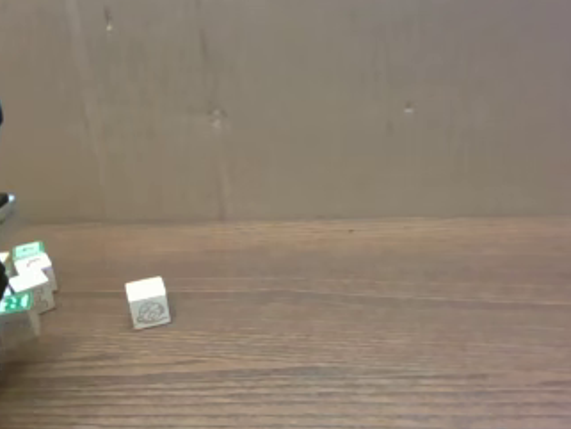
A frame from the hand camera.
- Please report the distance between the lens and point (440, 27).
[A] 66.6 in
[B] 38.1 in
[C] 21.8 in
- [C]
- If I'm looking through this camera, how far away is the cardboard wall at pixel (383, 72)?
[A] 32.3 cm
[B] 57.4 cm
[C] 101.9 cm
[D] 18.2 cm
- [B]
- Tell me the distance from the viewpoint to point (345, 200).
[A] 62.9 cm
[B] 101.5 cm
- [A]
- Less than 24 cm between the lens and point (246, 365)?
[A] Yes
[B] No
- [B]
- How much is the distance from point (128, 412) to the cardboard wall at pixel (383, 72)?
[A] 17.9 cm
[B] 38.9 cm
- [B]
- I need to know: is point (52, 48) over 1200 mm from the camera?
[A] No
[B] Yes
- [A]
